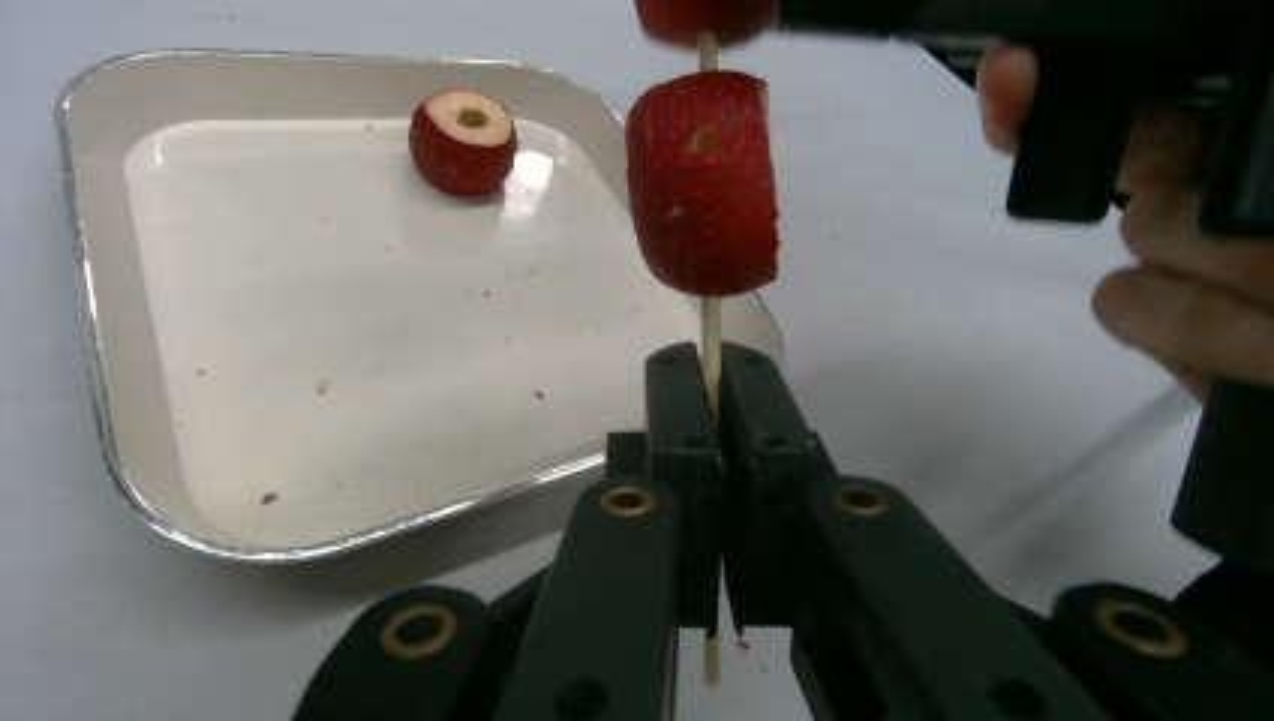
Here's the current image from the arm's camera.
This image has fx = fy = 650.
The span of the red cored fruit slice near column 701, row 184 from edge to edge is 0.018 m.
From one end to the other, the red cored fruit slice near column 701, row 184 is roughly 0.027 m.
In terms of distance to the camera, between the red cored fruit slice near column 701, row 184 and the shallow silver-rimmed white tray near column 103, row 346 the larger belongs to the shallow silver-rimmed white tray.
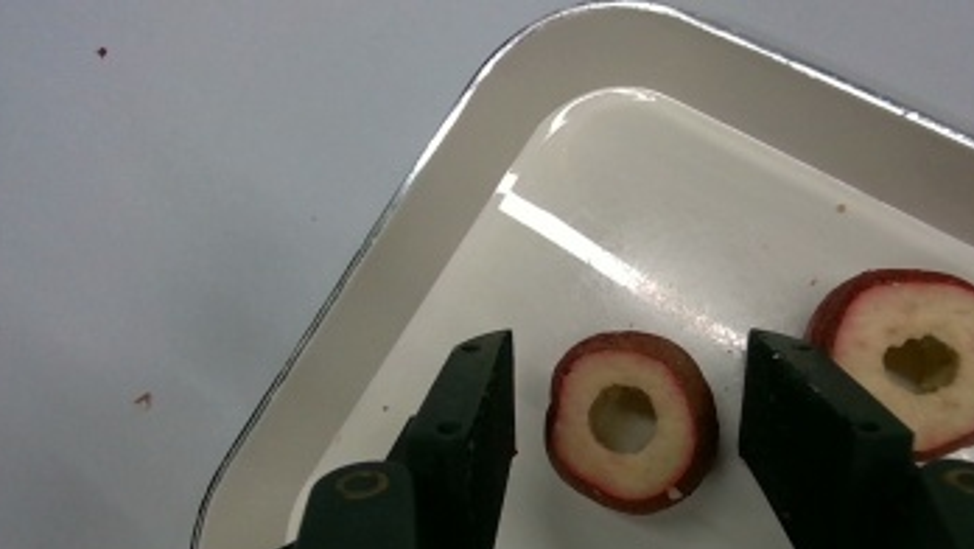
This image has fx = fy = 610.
The span of the cored slice near column 631, row 421 from edge to edge is 0.027 m.
